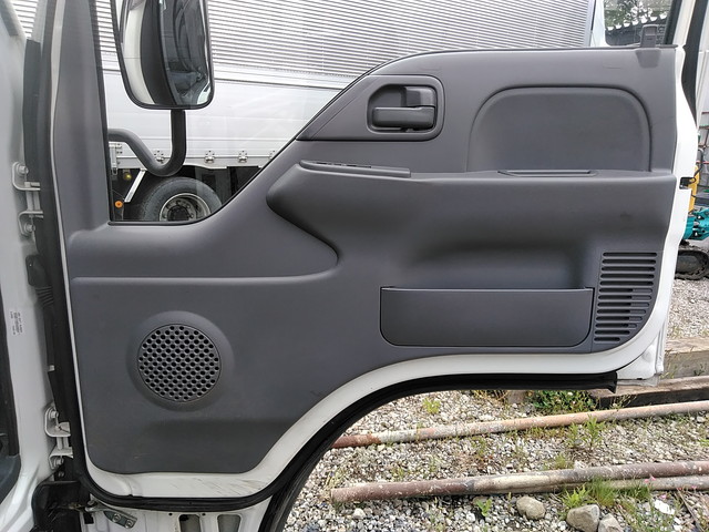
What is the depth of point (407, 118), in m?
0.924
